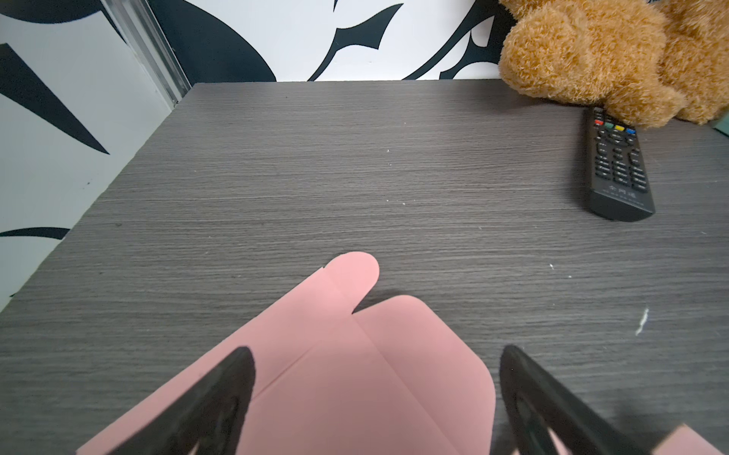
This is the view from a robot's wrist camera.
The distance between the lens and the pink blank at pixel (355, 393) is 14 cm.
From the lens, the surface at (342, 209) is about 23 cm away.
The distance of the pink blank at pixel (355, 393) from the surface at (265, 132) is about 27 cm.
